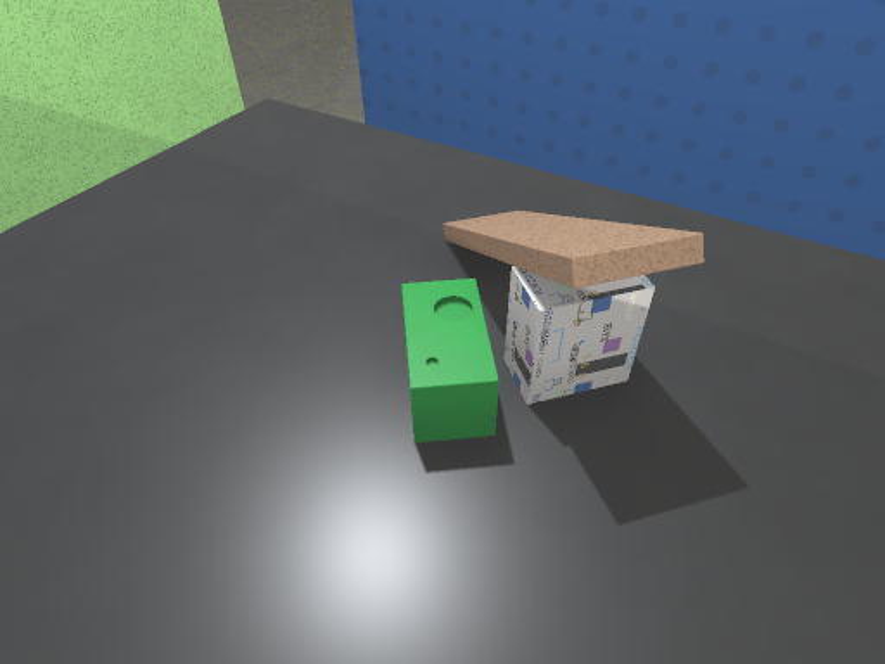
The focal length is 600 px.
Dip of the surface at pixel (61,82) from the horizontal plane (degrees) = 90
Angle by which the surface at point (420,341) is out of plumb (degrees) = 90
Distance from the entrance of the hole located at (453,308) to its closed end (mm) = 5
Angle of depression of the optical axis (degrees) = 43
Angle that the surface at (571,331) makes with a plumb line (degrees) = 0
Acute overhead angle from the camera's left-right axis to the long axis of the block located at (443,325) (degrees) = 84
